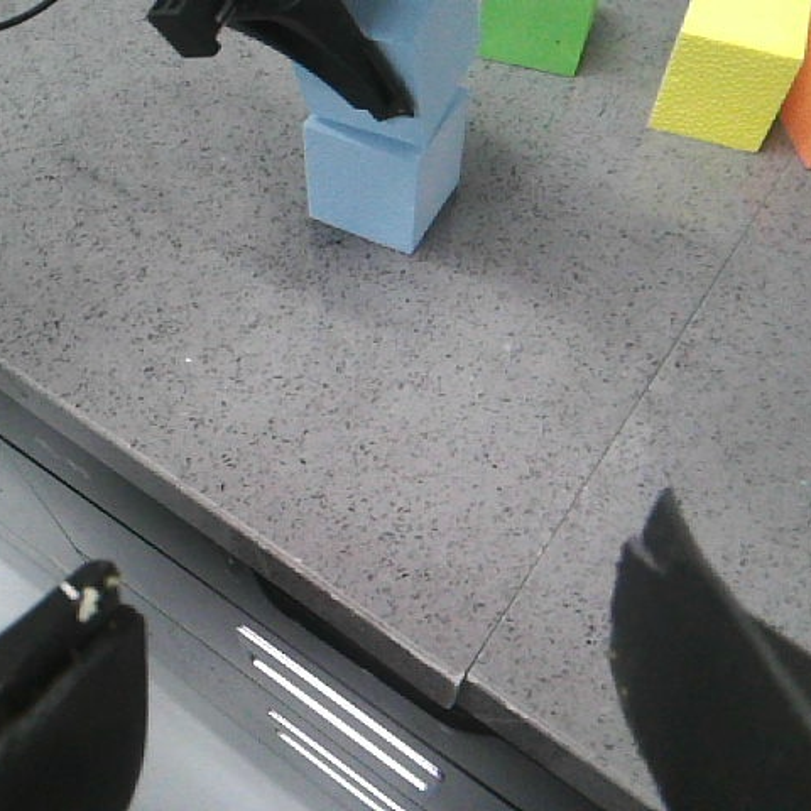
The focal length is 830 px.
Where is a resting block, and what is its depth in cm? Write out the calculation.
Pixel: (740, 49)
Edge pixels: (674, 45), (790, 83)
Apparent size = sqrt((790 - 674)^2 + (83 - 45)^2) = 122 px
Real size: about 6.0 cm
Depth = focal length * real size / apparent size = 830 * 6.0 / 122 = 40.8 cm
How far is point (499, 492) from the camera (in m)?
0.344
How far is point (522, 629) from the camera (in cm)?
31.3
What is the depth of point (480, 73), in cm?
50.0
